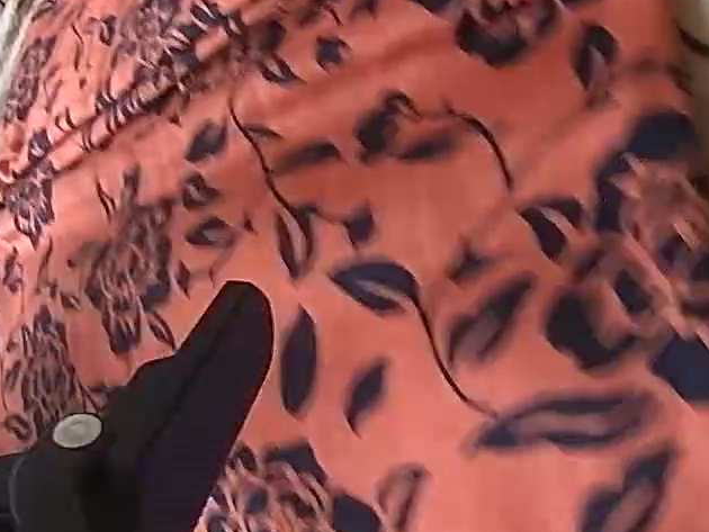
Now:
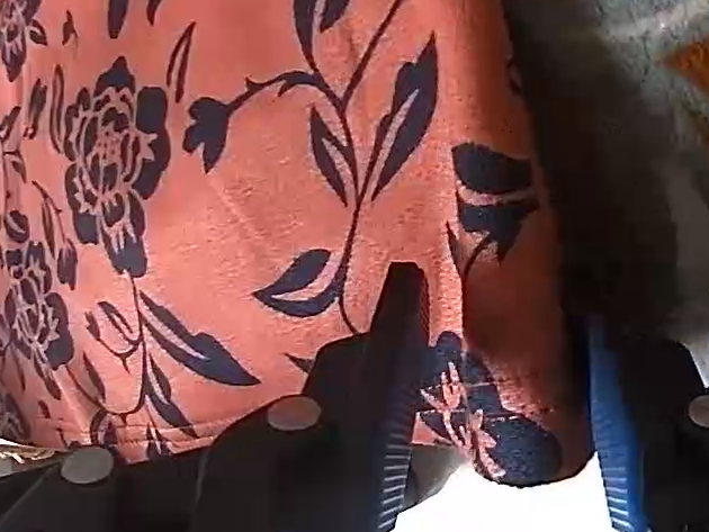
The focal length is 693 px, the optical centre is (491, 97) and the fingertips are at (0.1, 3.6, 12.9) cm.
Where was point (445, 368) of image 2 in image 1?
out of view
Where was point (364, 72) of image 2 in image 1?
out of view
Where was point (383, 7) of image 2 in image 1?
out of view
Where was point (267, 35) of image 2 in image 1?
[538, 529]
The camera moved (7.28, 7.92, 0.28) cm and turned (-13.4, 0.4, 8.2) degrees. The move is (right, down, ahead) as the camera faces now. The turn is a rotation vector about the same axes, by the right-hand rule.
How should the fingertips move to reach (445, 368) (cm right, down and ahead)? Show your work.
In image 1: out of view, so can't triangulate
Depth ≈ 12.1 cm
Right of the camera ≈ -0.9 cm
Down from the camera ≈ 5.0 cm
From the fingertips = (right, down, depth) - fingertips = (-0.9, 5.0, 12.1) - (0.1, 3.6, 12.9) = (-1.0, 1.4, -0.8) cm
Between the fingers? maybe
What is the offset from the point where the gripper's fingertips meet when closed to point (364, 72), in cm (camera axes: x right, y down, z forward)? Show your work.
In image 1: out of view, so can't triangulate
Depth ≈ 13.8 cm
Right of the camera = (x - centre x) × depth / focal length = (364 - 491) × 13.8 / 693 = -2.5 cm
Down from the camera = (y - centre y) × depth / focal length = (72 - 97) × 13.8 / 693 = -0.5 cm
From the fingertips = (right, down, depth) - fingertips = (-2.5, -0.5, 13.8) - (0.1, 3.6, 12.9) = (-2.6, -4.1, 0.9) cm
Between the fingers? no
